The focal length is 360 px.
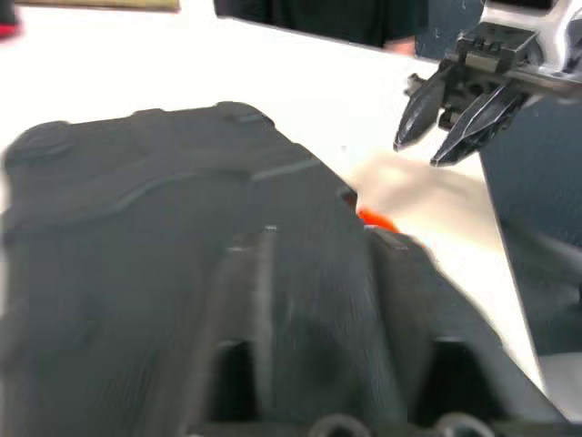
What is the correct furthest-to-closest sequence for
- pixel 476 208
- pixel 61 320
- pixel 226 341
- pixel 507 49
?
pixel 476 208 > pixel 507 49 > pixel 61 320 > pixel 226 341

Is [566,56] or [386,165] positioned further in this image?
[386,165]

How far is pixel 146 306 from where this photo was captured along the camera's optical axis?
0.285 feet

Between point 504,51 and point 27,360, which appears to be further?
point 504,51

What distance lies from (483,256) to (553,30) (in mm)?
136

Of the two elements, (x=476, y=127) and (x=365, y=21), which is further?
(x=365, y=21)

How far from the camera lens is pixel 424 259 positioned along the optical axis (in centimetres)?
8.2

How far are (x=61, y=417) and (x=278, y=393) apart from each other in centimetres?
5.0

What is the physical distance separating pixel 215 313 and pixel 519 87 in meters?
0.225

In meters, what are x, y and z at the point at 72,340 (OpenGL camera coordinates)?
(-0.051, -0.028, -0.084)

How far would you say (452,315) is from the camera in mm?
64

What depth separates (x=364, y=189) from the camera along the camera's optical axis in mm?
260

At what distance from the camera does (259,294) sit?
0.238ft

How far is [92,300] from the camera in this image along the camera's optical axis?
9.0cm

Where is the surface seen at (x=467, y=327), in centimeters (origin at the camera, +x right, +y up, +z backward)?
(3.1, -1.8, -6.2)

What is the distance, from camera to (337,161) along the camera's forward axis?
286mm

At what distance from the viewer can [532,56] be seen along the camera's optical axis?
20.5 cm

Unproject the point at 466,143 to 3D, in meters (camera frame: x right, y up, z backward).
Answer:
(0.102, 0.046, -0.205)

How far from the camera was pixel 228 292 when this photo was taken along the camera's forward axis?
77 mm

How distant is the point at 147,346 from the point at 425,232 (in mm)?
194

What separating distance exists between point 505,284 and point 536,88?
0.374ft

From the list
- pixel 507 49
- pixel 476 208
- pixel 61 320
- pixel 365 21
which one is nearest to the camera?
pixel 61 320

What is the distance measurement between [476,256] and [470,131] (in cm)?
7.6
